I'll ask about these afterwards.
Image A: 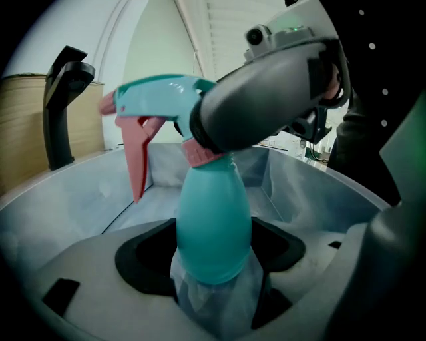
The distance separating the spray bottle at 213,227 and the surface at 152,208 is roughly 23 cm.
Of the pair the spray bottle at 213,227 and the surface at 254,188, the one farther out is the surface at 254,188.
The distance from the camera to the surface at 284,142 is 344 cm.
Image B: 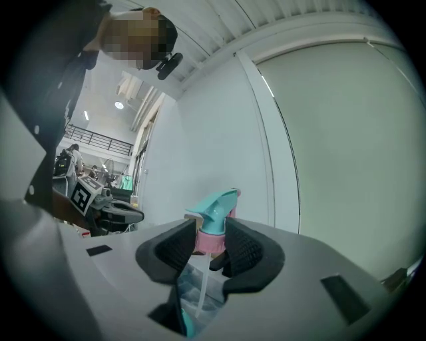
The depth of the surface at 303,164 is 35 cm.
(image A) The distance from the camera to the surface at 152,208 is 21 cm.
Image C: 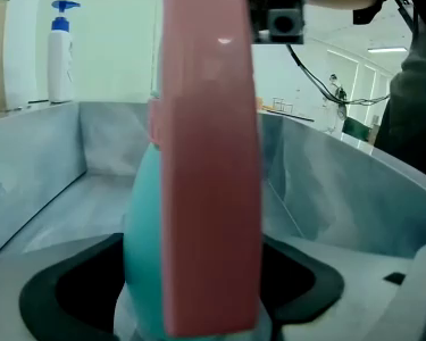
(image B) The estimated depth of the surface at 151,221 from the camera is 120 cm.
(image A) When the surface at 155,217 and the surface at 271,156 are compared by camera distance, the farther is the surface at 271,156.
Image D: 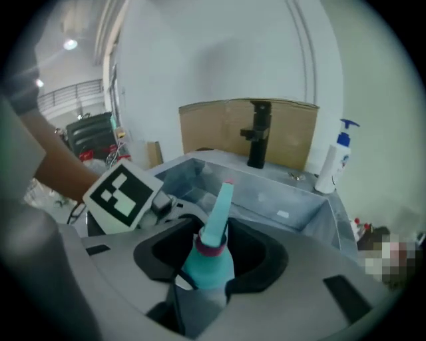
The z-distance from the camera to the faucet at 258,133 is 15 cm.
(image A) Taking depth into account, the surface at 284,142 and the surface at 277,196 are 436 cm apart.
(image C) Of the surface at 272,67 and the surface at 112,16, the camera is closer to the surface at 112,16.
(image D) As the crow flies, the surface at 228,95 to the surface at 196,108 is 18 cm.
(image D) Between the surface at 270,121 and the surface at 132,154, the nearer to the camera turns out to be the surface at 270,121.
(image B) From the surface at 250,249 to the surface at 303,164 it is 49 cm.
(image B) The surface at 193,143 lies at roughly 90 cm from the camera.
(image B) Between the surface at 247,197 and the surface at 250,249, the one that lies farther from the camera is the surface at 247,197.
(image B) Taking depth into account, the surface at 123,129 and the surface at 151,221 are 594 cm apart.
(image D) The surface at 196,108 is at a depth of 45 cm.
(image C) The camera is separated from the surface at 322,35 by 251 cm.
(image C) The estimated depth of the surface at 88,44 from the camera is 56 cm.
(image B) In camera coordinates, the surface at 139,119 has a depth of 447 cm.
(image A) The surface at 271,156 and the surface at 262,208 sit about 13 cm from each other.
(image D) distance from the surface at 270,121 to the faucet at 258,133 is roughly 13 cm
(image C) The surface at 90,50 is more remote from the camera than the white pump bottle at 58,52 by 44 cm.
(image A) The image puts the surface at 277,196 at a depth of 20 cm.
